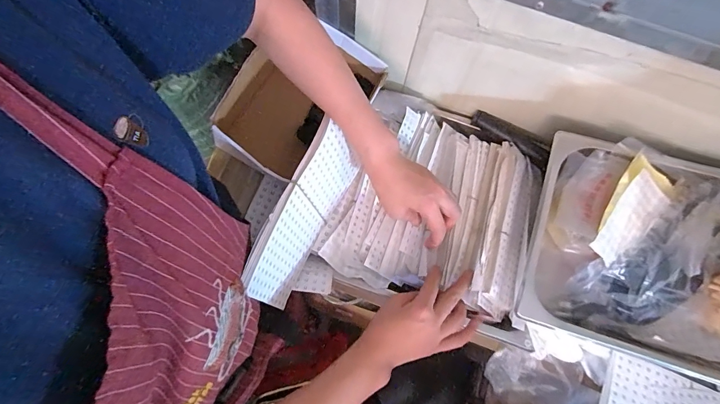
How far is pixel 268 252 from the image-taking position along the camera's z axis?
399 mm

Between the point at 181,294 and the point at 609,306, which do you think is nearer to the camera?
the point at 181,294

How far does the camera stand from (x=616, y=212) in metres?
0.441

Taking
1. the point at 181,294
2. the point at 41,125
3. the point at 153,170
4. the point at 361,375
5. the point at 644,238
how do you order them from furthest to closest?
the point at 644,238
the point at 361,375
the point at 181,294
the point at 153,170
the point at 41,125

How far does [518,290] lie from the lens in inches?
18.52

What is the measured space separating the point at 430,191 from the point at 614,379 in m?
0.375

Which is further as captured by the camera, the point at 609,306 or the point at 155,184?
the point at 609,306

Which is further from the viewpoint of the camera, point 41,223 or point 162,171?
point 162,171

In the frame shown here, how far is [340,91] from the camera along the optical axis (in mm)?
417

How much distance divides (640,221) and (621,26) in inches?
9.21

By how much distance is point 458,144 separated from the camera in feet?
1.890

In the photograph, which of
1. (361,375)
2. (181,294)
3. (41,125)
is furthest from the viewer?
(361,375)

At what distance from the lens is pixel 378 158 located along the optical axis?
1.473 feet

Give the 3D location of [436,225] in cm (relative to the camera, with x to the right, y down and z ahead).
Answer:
(10.2, 3.1, 47.5)

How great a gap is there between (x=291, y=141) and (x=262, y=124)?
0.048 meters

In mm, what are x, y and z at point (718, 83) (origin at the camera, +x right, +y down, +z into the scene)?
(398, -132, 399)

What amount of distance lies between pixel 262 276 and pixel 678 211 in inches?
19.90

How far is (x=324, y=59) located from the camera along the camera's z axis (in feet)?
1.323

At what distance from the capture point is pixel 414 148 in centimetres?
57.2

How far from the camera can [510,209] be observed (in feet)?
1.715

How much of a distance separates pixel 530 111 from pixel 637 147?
14.6cm

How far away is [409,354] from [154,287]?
1.011 ft

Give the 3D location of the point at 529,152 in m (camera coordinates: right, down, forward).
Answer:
(0.271, -0.079, 0.573)
